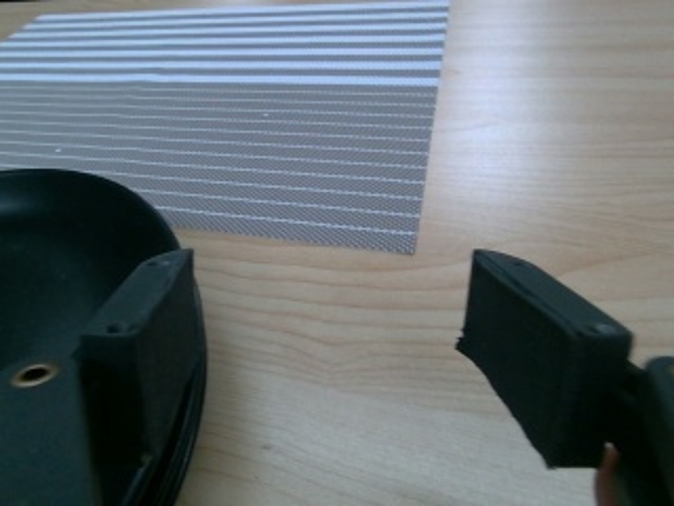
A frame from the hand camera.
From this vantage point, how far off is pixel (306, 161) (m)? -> 0.264 meters
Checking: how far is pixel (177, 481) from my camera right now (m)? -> 0.111 meters
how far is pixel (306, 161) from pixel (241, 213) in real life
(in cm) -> 5.3 centimeters
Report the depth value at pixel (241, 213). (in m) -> 0.238 meters
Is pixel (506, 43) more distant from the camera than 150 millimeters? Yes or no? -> yes
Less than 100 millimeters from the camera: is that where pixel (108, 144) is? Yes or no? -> no
